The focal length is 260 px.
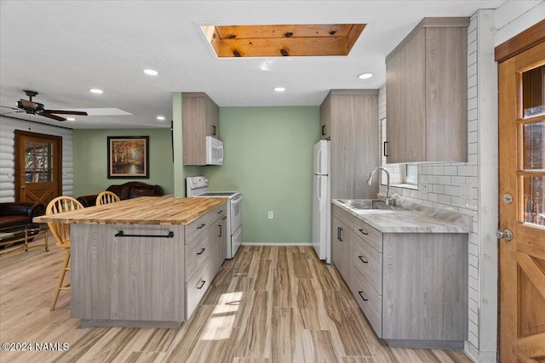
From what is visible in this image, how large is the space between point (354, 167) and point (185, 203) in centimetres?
211

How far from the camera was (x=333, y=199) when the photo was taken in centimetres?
341

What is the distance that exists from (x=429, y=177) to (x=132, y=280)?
8.51 feet

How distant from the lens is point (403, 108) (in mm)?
2098

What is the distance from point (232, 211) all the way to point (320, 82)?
2.00 m

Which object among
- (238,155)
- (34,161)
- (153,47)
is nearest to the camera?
(153,47)

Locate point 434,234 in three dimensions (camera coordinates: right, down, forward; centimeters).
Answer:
(111, 36, 180)

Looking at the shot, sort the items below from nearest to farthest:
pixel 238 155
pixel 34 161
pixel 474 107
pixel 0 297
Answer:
pixel 474 107, pixel 0 297, pixel 238 155, pixel 34 161

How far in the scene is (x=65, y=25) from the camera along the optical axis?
1.89m

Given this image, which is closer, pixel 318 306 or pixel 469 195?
pixel 469 195

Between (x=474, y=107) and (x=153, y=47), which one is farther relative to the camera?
(x=153, y=47)

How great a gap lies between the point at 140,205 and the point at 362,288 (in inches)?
88.9

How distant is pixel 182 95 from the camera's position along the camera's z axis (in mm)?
3518

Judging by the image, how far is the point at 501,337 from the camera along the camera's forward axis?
1.63 meters

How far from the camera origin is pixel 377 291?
1871mm

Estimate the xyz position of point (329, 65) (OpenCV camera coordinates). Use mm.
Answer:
(557, -1139, 2588)

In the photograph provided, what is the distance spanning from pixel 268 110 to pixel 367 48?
7.36 ft

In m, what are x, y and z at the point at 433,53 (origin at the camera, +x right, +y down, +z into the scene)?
(1.12, -0.90, 1.84)

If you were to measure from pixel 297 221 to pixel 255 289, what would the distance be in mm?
1737

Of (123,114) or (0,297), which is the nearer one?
(0,297)

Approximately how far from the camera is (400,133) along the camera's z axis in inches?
84.4

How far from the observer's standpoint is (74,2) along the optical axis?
1.65 metres

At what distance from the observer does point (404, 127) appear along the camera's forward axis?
6.82ft
